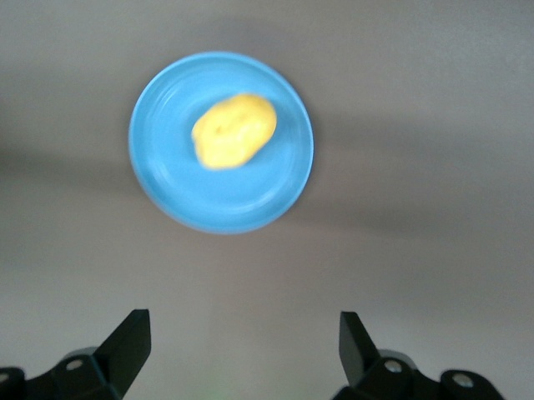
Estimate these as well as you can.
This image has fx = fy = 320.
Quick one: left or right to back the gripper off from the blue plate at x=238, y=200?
right
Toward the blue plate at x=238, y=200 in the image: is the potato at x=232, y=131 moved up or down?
down
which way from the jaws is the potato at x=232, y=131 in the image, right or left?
left
